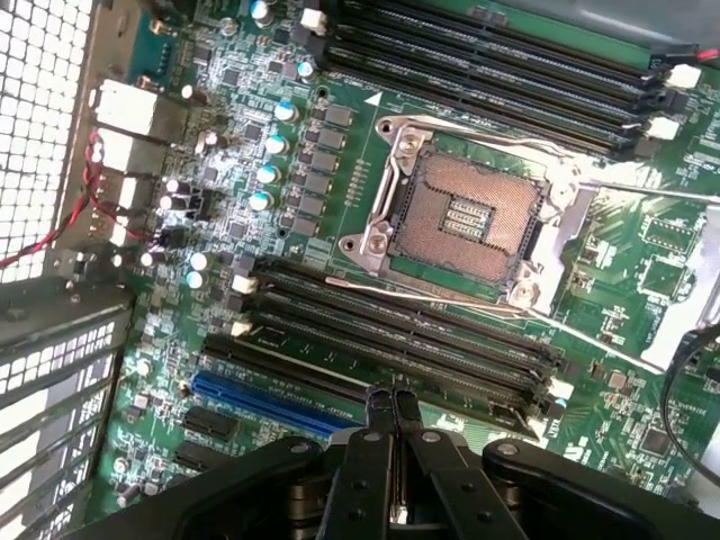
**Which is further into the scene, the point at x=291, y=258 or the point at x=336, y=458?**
point at x=291, y=258

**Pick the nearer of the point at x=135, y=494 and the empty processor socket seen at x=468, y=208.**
empty processor socket seen at x=468, y=208

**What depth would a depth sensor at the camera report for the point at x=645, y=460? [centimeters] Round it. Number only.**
21

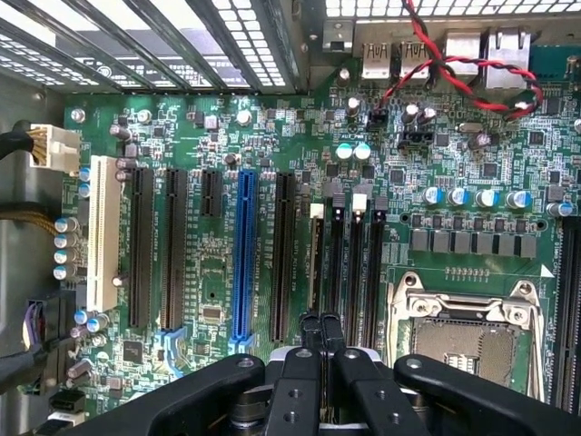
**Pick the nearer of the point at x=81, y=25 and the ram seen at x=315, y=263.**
point at x=81, y=25

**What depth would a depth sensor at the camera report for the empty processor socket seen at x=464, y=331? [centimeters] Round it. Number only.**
18

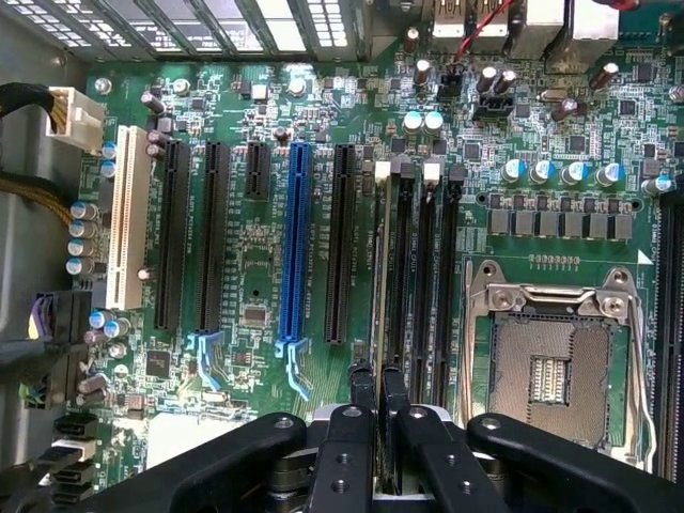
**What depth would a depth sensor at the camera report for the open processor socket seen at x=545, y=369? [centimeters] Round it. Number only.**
18

